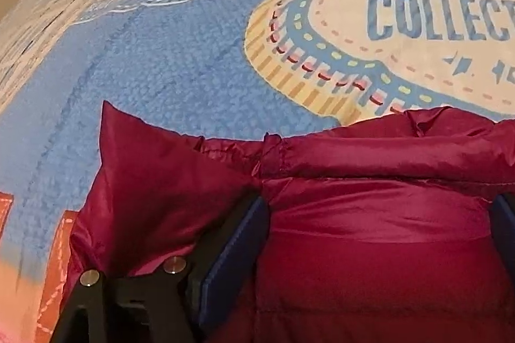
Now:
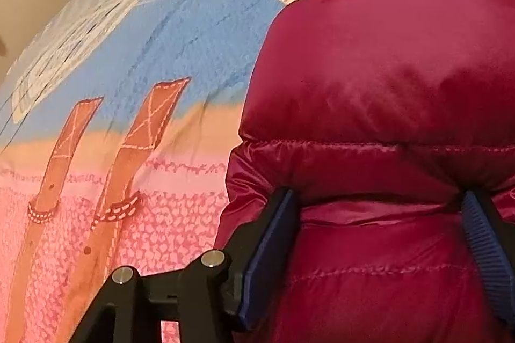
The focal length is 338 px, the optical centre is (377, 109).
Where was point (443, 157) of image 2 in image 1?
moved
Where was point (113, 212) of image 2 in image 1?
out of view
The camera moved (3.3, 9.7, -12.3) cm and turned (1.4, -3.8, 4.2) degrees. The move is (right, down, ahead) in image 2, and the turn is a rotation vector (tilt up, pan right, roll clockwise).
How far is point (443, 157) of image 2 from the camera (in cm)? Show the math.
Same point in image 1: it moved, so can't triangulate
Depth by eye: about 11.0 cm
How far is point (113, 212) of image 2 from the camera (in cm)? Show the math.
Same point in image 1: out of view, so can't triangulate
Depth by eye: about 16.6 cm
